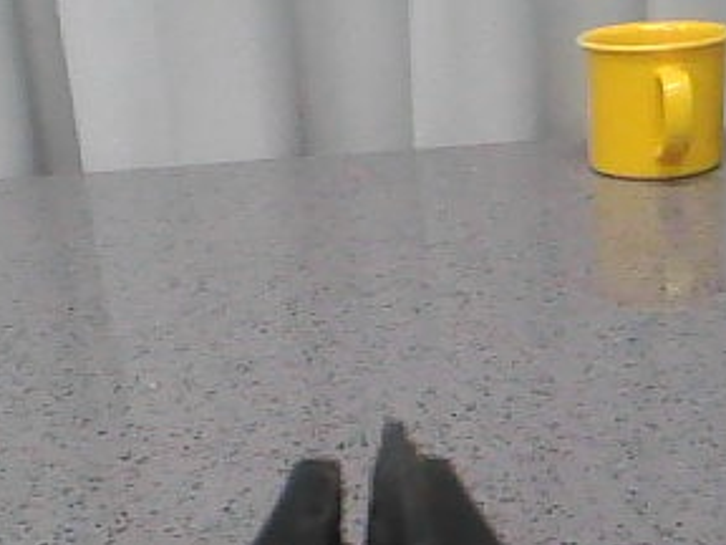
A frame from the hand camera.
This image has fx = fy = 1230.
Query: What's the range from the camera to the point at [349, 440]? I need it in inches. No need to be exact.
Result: 15 in
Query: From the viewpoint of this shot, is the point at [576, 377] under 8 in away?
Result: no
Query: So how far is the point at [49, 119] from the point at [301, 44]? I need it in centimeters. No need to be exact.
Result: 16 cm
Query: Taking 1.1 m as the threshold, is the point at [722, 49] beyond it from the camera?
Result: no
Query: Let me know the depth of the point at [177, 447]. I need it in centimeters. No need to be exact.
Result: 38 cm
